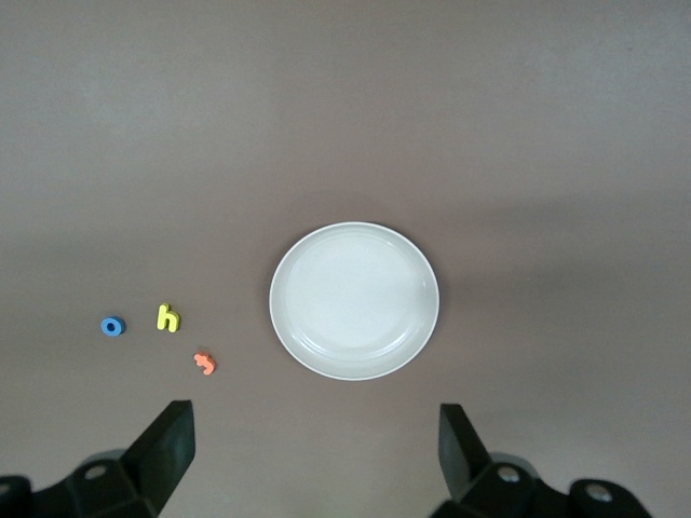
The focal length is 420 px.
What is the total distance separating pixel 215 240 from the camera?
1.618 ft

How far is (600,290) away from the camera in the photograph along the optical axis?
503mm

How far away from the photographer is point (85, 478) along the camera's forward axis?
0.102m

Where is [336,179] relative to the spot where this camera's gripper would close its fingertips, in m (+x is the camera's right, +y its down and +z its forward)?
(-0.003, -0.151, 0.308)

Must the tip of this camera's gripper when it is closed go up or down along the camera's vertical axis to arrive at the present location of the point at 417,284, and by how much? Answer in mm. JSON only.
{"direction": "up", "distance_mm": 32}

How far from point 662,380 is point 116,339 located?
70.4 centimetres

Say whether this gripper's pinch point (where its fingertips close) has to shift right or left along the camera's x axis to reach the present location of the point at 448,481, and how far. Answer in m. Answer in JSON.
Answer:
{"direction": "right", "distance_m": 0.044}

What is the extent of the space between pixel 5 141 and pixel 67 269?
0.509 ft

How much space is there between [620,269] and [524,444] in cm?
26.3

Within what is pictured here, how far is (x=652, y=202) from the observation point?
474 millimetres

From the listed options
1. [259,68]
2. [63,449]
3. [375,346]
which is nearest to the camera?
[259,68]

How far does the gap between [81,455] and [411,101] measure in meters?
0.643

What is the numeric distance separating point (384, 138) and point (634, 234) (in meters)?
0.313

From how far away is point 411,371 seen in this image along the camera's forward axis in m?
0.536

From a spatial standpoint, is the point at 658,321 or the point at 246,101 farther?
the point at 658,321

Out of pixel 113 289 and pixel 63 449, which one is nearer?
pixel 113 289

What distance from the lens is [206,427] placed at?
56.7 centimetres

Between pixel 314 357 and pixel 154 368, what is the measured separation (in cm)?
21.3

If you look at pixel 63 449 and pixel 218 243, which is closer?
pixel 218 243

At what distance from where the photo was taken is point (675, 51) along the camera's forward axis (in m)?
0.433

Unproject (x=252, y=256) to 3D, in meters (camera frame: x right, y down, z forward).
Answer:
(-0.114, -0.005, 0.498)

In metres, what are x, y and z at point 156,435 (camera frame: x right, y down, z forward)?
(-0.057, 0.052, 0.124)

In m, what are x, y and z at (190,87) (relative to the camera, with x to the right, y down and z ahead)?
(-0.170, -0.186, 0.447)

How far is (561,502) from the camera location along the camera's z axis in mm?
100

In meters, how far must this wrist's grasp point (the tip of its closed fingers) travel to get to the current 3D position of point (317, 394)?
0.403

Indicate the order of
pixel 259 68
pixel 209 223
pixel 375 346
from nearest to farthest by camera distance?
pixel 259 68, pixel 209 223, pixel 375 346

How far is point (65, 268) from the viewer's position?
0.505m
